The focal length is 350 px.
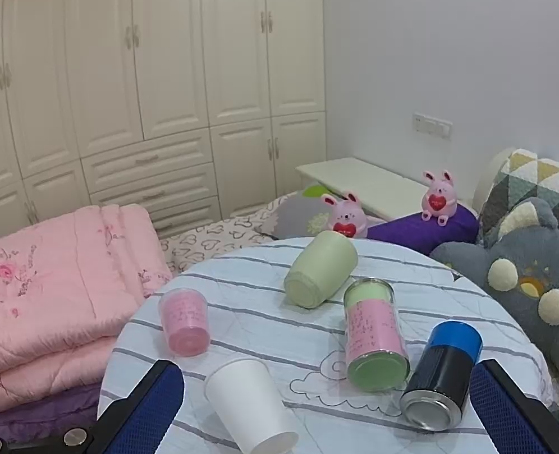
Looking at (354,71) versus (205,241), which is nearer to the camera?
(205,241)

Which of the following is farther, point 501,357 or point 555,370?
point 555,370

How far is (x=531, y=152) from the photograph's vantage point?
982mm

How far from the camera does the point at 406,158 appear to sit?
1.651 metres

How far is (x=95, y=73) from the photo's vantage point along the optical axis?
156.9 centimetres

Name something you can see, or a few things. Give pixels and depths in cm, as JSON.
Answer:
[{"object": "white cup", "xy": [251, 406], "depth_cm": 27.2}]

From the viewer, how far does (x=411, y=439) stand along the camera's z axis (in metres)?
0.269

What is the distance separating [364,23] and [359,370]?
1.865 m

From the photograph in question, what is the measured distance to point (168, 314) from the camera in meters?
0.406

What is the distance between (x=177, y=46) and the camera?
67.20 inches

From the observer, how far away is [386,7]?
56.82 inches

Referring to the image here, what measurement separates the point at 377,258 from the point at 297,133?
179.2cm

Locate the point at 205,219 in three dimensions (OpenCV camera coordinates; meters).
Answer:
(-0.470, -0.055, 2.173)

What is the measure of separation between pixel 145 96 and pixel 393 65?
1322 millimetres

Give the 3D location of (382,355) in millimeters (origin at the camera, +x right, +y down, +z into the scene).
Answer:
(98, 124, 308)

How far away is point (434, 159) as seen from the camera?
146.5 cm

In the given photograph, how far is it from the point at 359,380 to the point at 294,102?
6.735ft

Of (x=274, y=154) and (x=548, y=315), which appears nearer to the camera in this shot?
(x=548, y=315)
